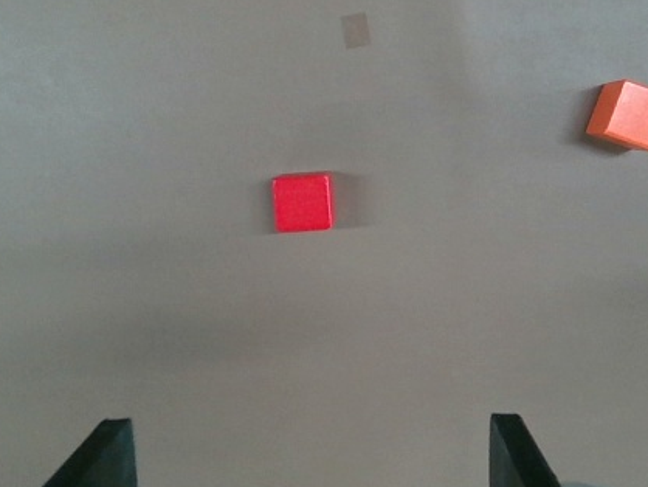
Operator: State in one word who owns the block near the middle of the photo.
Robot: Unknown
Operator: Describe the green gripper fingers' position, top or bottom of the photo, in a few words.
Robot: Bottom, but they're black, not green.
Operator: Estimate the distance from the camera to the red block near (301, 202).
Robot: approximately 52.9 centimeters
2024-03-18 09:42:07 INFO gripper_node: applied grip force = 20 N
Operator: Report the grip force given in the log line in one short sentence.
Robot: The log gives a grip force of 20 N.
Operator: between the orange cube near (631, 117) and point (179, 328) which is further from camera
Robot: point (179, 328)
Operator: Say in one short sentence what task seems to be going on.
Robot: A gripper seems to be getting ready to pick up a small block.
